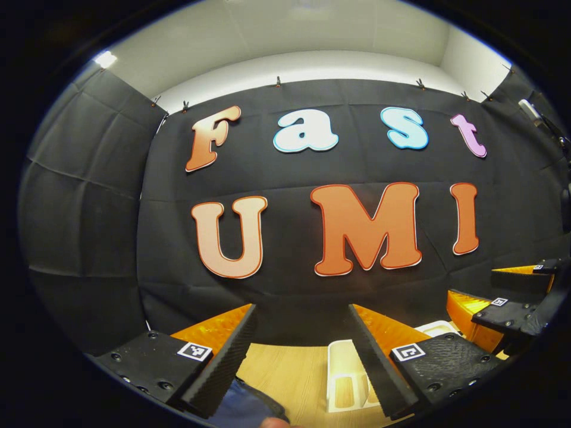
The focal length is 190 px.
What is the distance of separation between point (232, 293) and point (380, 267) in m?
0.549

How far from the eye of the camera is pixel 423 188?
0.504 m

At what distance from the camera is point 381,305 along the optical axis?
0.532 m

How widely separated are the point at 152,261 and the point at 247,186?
570mm

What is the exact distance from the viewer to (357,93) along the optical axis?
25.10 inches

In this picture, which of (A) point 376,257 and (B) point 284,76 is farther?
(B) point 284,76

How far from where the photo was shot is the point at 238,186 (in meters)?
0.668

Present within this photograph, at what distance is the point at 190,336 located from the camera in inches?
3.20

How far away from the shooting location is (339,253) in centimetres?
56.3

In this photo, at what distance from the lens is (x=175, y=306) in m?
0.647

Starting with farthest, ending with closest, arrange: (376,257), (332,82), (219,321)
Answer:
(332,82) > (376,257) > (219,321)

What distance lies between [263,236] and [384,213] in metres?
0.406

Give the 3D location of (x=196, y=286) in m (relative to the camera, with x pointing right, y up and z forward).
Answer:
(-0.368, -0.329, 0.664)

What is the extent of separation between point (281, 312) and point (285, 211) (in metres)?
0.419

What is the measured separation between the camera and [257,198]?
0.643 m

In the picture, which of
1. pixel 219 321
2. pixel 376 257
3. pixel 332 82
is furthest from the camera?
pixel 332 82

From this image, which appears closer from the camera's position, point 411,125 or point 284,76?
point 411,125

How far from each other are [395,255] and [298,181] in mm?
424

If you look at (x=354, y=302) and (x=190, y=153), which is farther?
(x=190, y=153)

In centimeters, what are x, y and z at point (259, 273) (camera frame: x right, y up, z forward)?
(-9.4, -23.0, 62.1)

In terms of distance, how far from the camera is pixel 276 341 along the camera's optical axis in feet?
2.047

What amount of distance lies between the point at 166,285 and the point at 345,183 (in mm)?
850

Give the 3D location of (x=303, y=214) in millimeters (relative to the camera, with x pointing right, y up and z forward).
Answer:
(58, -3, 606)
